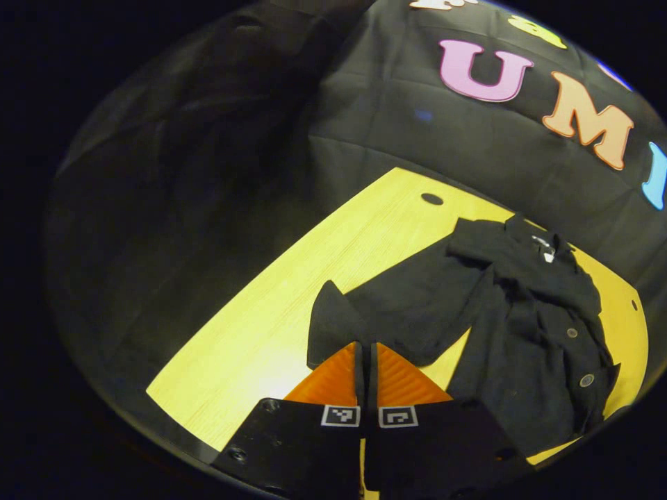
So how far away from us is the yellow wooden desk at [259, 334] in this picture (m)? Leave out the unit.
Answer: 0.195
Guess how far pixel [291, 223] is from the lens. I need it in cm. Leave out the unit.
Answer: 88.7
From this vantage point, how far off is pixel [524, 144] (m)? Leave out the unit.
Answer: 0.395
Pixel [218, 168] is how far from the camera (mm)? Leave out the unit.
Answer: 420
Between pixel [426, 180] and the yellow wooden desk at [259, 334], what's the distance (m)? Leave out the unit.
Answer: 0.529
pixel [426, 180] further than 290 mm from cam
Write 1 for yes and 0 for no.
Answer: 1
